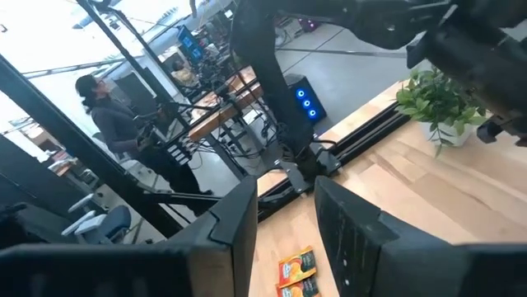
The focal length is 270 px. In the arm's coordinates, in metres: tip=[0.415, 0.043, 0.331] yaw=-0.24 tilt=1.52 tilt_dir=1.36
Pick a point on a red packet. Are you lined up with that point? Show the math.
Red packet: at (297, 268)
Where the gripper would land, going straight down: below the image
Offset right in the image: about -0.147 m
Offset up in the image: about 0.269 m
Image right, in the arm's axes = (cos(yaw), sin(yaw)) = (cos(-0.24), sin(-0.24)) = (0.971, -0.238)
Image up, in the arm's axes = (-sin(yaw), cos(yaw)) = (0.238, 0.971)
Move = offset right * image right + offset up * image up = -0.147 * (0.971, -0.238) + 0.269 * (0.238, 0.971) = (-0.079, 0.296) m
Goal = tip + move = (0.415, 0.043) + (-0.079, 0.296) = (0.336, 0.339) m
Distance to move = sqrt((-0.079)^2 + 0.296^2) = 0.306 m
Lined up (within 0.02 m)? 0.306 >= 0.02, so no
